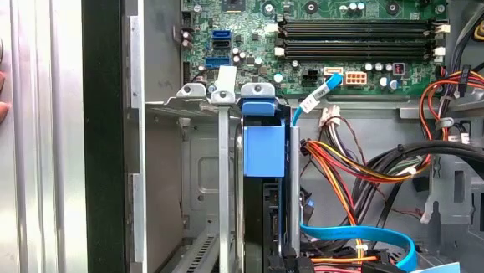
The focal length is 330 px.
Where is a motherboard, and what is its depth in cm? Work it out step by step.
Location: (294, 13)
Edge pixels: (180, 20), (445, 20)
Span in pixels = 445 − 180 = 265 px
Actual span ≈ 23.7 cm
Distance = focal length × actual span / span in pixels = 330 × 23.7 / 265 = 29.5 cm
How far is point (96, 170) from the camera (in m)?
0.155
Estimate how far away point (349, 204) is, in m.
0.258
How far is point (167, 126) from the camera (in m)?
0.275
